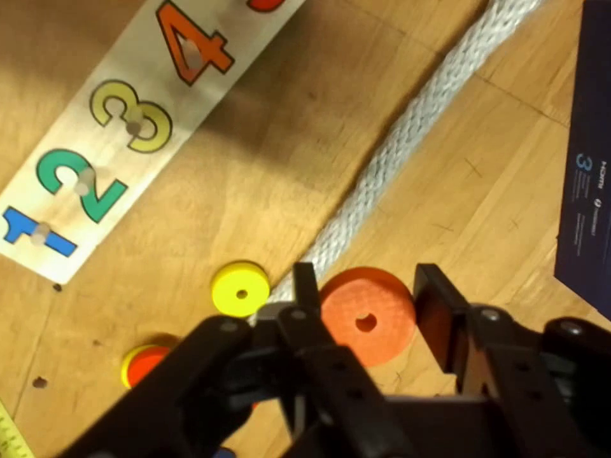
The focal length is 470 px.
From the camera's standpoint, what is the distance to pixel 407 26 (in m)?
0.252

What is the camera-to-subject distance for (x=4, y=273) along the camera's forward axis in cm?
26.1

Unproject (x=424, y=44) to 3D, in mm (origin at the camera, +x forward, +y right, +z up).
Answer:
(259, 65, 101)

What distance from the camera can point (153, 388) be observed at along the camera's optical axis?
9.4 centimetres

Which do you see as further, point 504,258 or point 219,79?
point 504,258

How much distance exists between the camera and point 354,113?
0.267 meters

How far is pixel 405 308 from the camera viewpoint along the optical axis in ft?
0.548

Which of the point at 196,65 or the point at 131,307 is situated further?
the point at 131,307

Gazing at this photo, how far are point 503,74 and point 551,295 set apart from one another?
0.604ft

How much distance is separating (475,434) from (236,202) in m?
0.207

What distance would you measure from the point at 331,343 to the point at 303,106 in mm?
176

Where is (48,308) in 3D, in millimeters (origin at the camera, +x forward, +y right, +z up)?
(277, -156, -48)

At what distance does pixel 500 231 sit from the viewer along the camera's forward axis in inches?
13.01

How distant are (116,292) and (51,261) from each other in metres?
0.041

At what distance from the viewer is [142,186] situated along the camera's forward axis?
257 millimetres

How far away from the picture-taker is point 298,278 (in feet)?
0.499

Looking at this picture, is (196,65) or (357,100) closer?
(196,65)

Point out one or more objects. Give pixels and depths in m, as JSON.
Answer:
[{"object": "orange circle", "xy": [363, 296], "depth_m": 0.166}]
